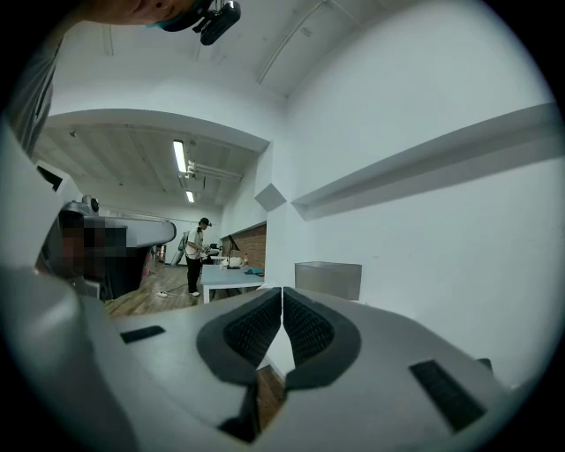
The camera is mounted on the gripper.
Depth to the person at (193, 254), please.
1) 13.84 m
2) 4.47 m
3) 7.87 m
4) 2.54 m
Answer:
4) 2.54 m
Depth to the basket at (327, 279), please.
1) 2.04 m
2) 3.64 m
3) 0.64 m
4) 1.15 m
Answer:
3) 0.64 m
Depth to the spot at (163, 281), please.
1) 4.87 m
2) 2.62 m
3) 0.75 m
4) 1.40 m
Answer:
2) 2.62 m
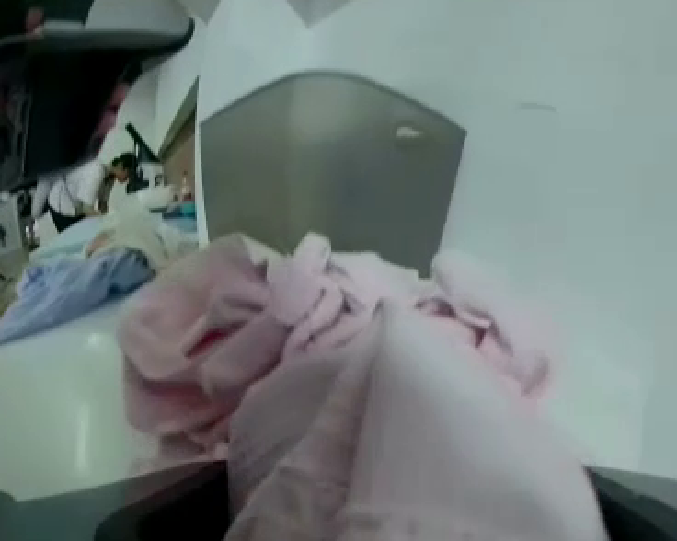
Depth to the basket at (337, 164), please.
1) 0.03 m
2) 0.30 m
3) 0.14 m
4) 0.07 m
Answer:
2) 0.30 m
Depth to the spot at (541, 188), please.
1) 0.07 m
2) 0.04 m
3) 0.26 m
4) 0.14 m
Answer:
3) 0.26 m
Depth to the spot at (615, 413), please.
1) 0.05 m
2) 0.34 m
3) 0.10 m
4) 0.18 m
Answer:
4) 0.18 m
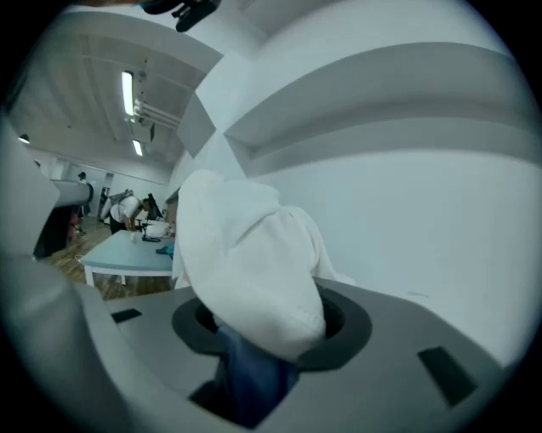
Depth to the spot at (368, 127), please.
1) 0.06 m
2) 0.23 m
3) 0.15 m
4) 0.10 m
Answer:
2) 0.23 m
Depth to the spot at (275, 113), please.
1) 0.33 m
2) 0.19 m
Answer:
1) 0.33 m
Depth to the spot at (156, 242), please.
1) 1.03 m
2) 2.15 m
3) 9.38 m
4) 4.49 m
Answer:
1) 1.03 m
